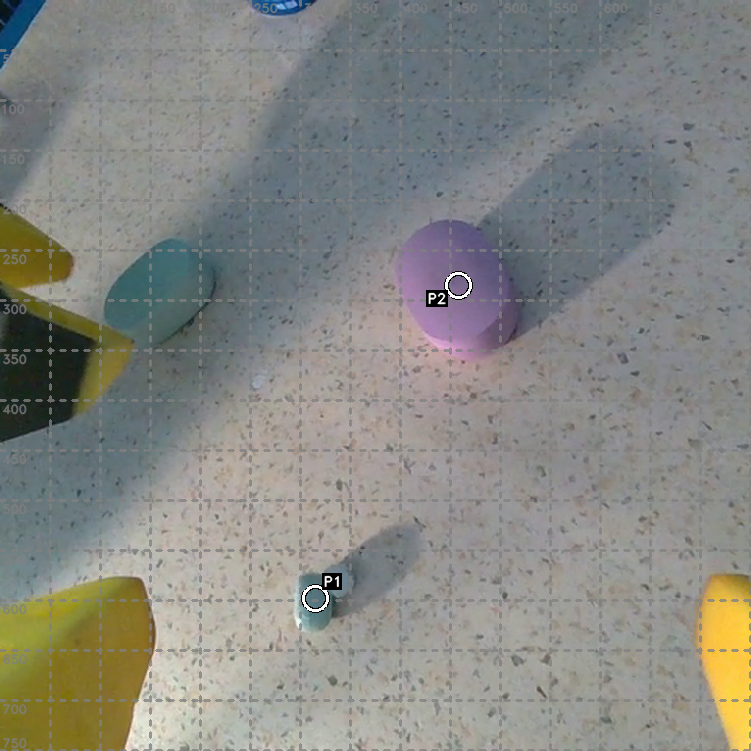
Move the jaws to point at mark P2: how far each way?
1.5 cm to the right, 0.1 cm up

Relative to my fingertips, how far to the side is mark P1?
3.9 cm to the left

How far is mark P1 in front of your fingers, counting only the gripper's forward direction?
10.0 cm

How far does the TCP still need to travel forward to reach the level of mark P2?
16.0 cm

